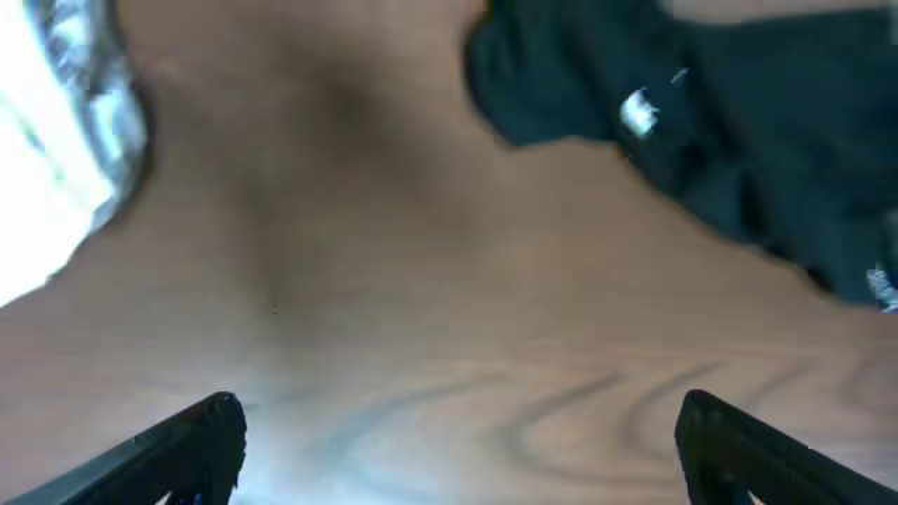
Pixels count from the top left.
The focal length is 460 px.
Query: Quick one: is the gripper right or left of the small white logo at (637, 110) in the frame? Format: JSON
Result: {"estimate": "left"}
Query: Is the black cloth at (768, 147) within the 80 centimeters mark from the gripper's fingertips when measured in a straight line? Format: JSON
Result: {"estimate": true}
